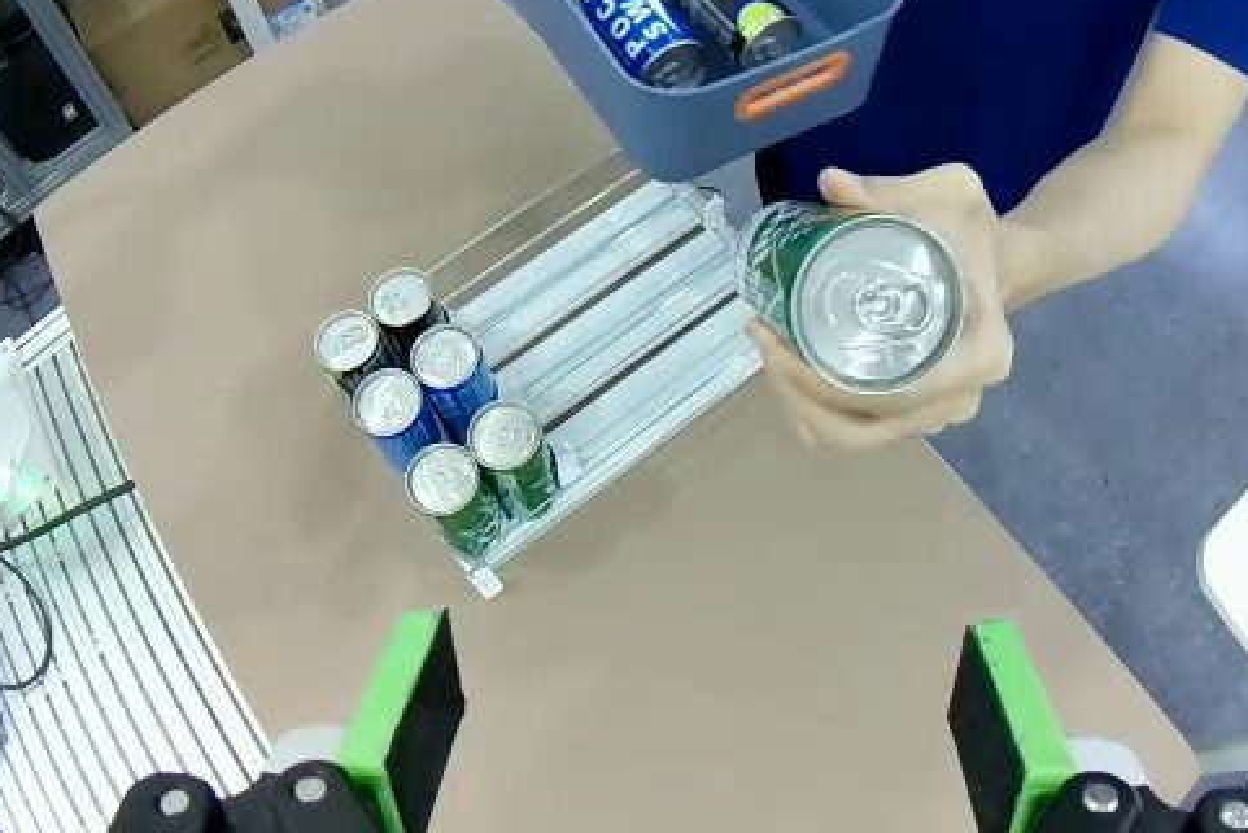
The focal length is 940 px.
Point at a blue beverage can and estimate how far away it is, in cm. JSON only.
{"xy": [390, 406], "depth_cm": 64.3}
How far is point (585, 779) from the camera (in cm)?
67.3
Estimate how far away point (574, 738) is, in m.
0.69
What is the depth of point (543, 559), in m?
0.74
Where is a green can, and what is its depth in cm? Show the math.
Location: (447, 486)
Edges: (434, 519), (482, 475)
Size in pixels = √((482 - 434)² + (519 - 475)²) = 65 px
True size ≈ 4.5 cm
Distance = focal length × true size / size in pixels = 940 × 4.5 / 65 = 65.1 cm
